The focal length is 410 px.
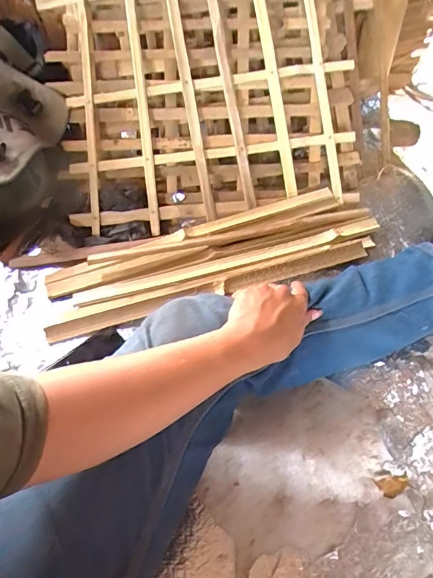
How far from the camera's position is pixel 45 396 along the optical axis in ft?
1.031

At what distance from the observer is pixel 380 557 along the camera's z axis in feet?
1.465

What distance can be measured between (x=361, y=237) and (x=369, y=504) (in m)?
0.404

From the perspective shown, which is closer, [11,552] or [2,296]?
[11,552]

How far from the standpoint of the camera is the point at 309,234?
70.0 cm

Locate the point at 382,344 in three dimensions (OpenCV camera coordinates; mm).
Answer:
(220, 73, 541)

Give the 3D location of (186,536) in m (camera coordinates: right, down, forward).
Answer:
(-0.034, 0.279, 0.460)

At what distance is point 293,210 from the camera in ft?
2.368

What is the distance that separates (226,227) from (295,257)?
12.9 cm

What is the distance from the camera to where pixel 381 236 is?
0.708m

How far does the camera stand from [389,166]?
80.7 cm

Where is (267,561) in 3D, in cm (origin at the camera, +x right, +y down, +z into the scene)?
(5.5, 29.4, 44.1)

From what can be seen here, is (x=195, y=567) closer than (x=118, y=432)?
No

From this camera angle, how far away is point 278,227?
706mm

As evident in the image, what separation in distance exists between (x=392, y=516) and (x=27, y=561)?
38.5 centimetres

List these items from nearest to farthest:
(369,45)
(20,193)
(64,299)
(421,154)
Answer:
(64,299), (20,193), (369,45), (421,154)

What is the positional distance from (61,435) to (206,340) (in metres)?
0.154

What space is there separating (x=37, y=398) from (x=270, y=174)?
0.605 metres

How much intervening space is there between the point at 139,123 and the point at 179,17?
0.198m

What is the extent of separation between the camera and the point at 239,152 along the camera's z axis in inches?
28.42

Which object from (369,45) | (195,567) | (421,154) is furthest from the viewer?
(421,154)

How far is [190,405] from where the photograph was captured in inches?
15.14

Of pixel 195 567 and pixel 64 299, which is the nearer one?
pixel 195 567
